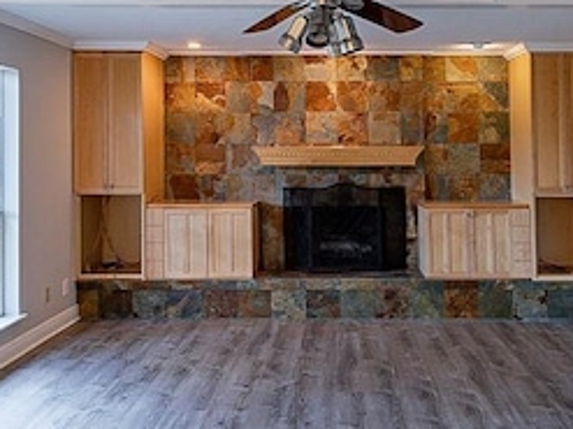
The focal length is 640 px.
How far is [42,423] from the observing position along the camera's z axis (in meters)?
3.82

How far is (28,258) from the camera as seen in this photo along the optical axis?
5.23m

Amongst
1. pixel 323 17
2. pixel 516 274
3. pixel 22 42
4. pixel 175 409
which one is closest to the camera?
pixel 323 17

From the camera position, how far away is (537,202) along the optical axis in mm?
6144

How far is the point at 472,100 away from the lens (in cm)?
648

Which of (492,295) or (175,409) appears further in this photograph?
(492,295)

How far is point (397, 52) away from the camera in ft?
19.4

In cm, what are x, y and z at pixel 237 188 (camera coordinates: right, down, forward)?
(-50, -29, 668)

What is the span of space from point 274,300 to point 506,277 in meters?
2.20

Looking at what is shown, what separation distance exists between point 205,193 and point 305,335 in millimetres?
1934

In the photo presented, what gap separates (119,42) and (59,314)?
8.17 feet

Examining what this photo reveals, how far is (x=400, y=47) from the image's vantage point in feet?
18.8

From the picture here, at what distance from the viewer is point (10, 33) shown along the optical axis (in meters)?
4.83

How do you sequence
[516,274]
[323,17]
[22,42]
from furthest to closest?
[516,274] → [22,42] → [323,17]

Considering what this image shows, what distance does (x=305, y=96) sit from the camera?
6.58 meters

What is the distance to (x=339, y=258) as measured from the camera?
6533mm

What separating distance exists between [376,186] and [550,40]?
215 cm

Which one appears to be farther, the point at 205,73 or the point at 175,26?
the point at 205,73

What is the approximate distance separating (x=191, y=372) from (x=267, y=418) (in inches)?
40.5

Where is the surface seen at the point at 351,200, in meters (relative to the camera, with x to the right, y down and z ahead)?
(0.67, -0.16, 6.53)

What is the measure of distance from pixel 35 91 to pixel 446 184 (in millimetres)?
3996

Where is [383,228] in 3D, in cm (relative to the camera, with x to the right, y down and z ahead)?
(100, 12, 651)
